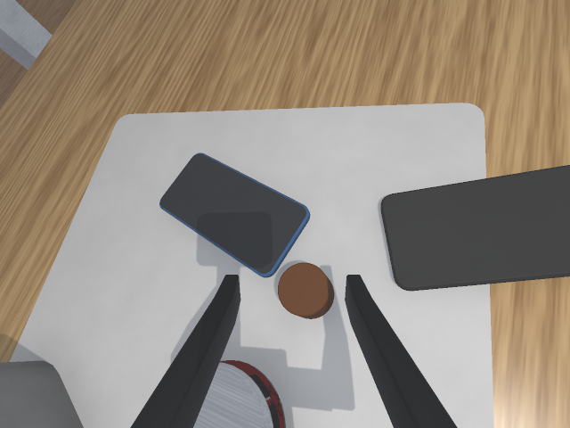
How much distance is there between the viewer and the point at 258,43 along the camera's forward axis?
0.369 metres

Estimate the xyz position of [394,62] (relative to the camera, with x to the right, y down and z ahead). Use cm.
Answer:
(10.8, -14.8, 30.3)

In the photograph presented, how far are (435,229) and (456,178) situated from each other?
0.164 feet

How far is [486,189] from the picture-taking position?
0.739ft

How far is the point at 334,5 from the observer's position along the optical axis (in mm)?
357

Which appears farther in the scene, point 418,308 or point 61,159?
point 61,159

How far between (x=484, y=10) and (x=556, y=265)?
25.1cm

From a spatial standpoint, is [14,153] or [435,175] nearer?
[435,175]

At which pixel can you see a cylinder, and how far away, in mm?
[305, 291], 214 mm

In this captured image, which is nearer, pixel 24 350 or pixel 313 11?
pixel 24 350

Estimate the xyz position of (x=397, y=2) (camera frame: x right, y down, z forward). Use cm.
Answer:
(12.1, -22.8, 33.2)

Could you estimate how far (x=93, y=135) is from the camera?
0.388 metres

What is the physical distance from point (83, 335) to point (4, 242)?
0.180 m

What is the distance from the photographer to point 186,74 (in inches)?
15.12

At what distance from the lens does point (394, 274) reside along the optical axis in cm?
22.1

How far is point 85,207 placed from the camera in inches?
13.51

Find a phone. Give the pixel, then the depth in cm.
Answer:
[236,213], 27.6 cm

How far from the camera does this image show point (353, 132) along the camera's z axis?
0.285 meters

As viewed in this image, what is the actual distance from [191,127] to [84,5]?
0.400 metres
